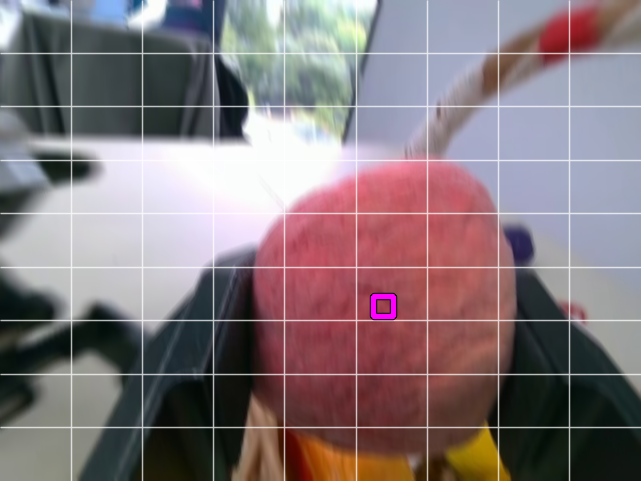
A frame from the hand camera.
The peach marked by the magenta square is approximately 4.5 cm in width.
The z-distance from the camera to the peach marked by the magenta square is 6.4 cm.
